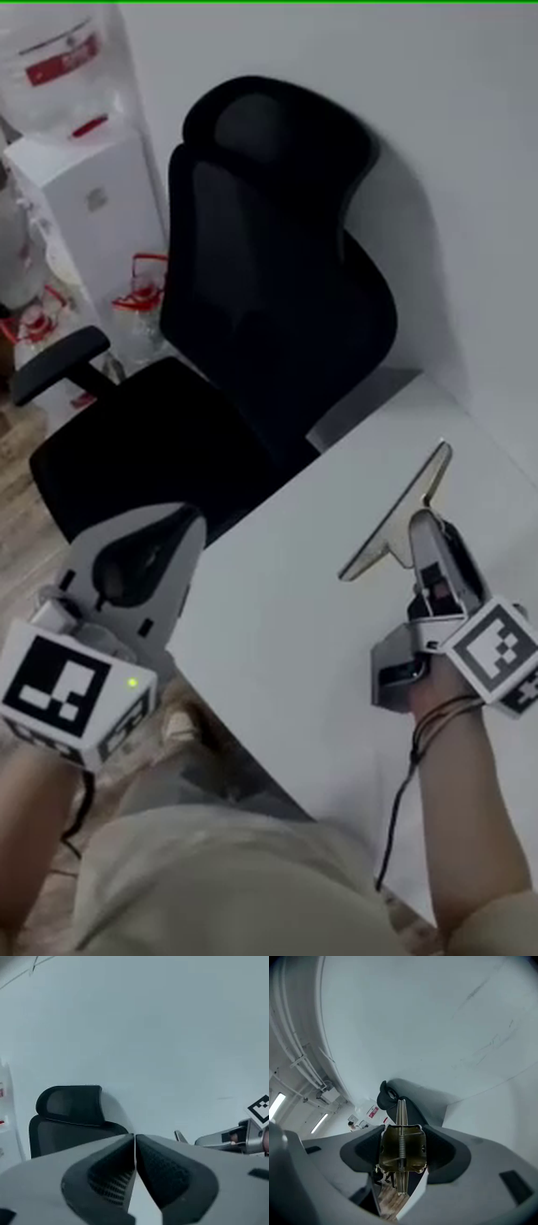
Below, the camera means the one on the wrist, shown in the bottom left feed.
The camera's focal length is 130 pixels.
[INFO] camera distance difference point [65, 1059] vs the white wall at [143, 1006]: 9.5cm
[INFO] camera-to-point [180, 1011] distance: 50.4cm
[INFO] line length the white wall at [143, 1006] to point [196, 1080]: 43.2cm
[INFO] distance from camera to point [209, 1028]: 49.3cm
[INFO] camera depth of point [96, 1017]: 57.1cm
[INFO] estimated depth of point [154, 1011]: 52.3cm
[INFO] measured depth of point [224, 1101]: 52.1cm
